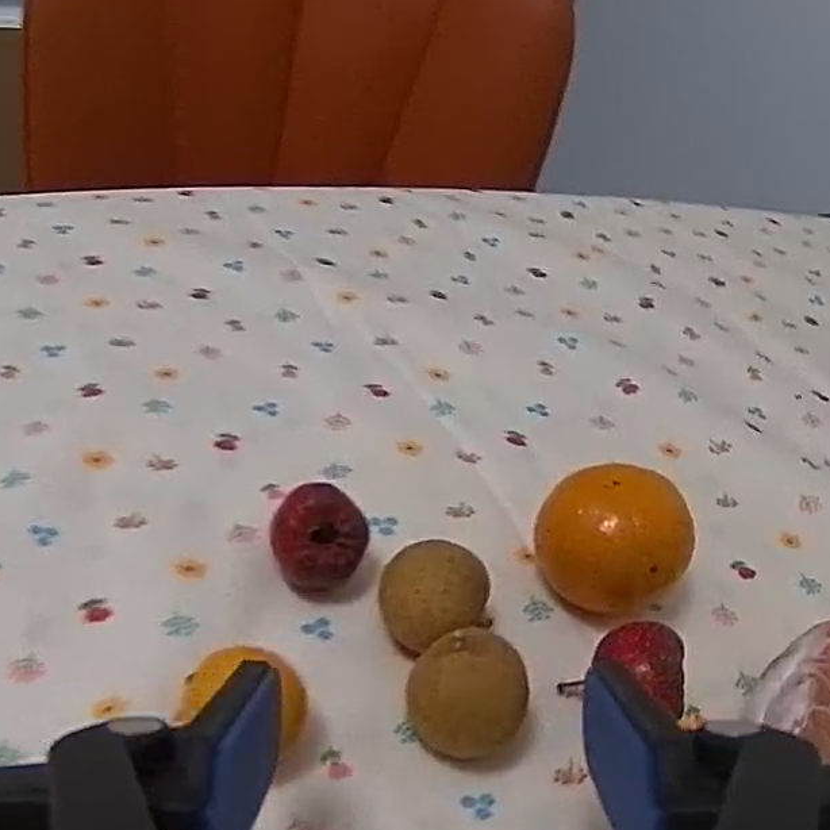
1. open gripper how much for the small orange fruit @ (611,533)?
Approx. 4.1 centimetres.
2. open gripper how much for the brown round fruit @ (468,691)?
Approx. 2.7 centimetres.
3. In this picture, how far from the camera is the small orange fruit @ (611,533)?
Approx. 24.1 centimetres.
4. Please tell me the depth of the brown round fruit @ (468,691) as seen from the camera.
Approx. 20.5 centimetres.
